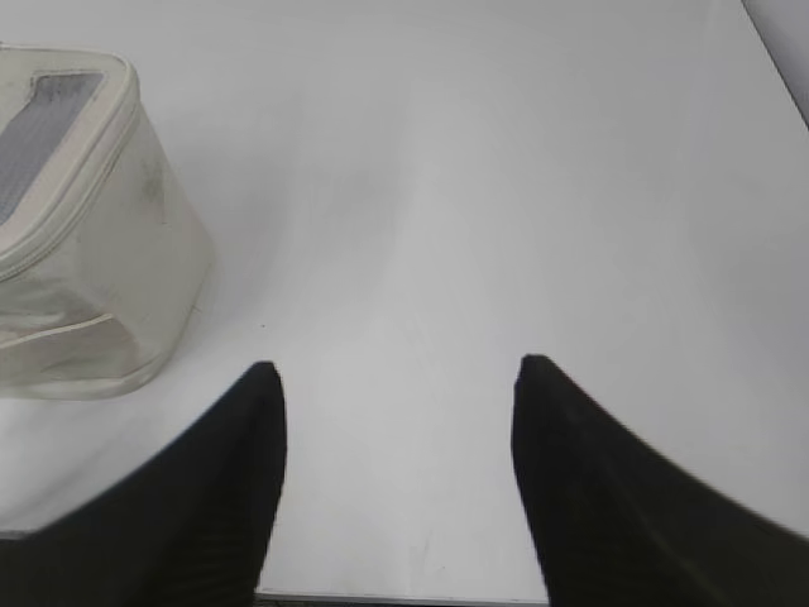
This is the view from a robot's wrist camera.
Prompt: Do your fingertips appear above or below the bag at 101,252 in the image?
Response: below

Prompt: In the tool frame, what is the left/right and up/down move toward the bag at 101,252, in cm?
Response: left by 14 cm, down by 4 cm

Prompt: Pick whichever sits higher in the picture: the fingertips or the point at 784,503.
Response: the fingertips

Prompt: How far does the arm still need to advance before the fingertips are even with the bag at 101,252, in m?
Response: around 0.18 m

